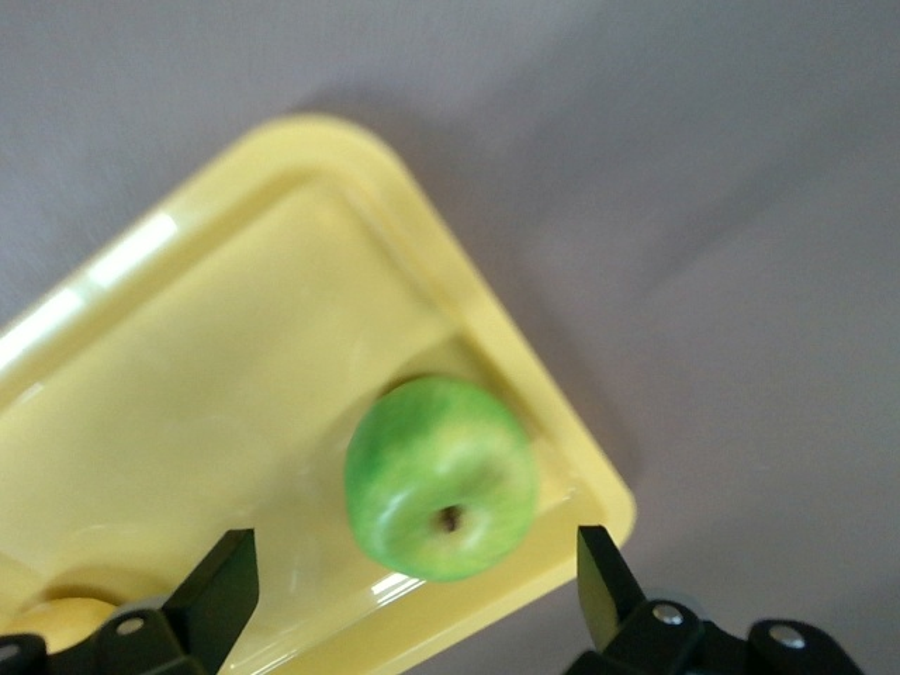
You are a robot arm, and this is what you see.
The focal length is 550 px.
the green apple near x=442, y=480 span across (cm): 8.0
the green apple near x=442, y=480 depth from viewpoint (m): 0.207
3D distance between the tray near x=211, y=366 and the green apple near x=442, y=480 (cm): 11.4
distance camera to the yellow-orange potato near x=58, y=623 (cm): 26.9
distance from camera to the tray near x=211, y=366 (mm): 237
